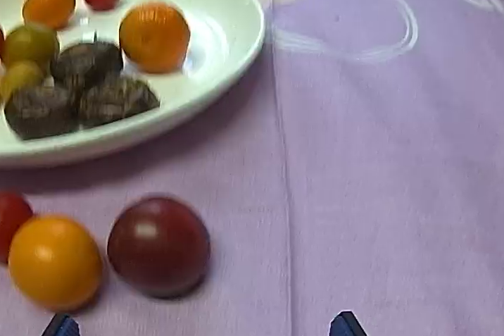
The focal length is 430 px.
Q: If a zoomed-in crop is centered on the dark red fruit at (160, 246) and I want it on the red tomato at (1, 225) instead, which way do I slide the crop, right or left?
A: Left
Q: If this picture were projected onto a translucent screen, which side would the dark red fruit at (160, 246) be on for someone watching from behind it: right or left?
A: Right
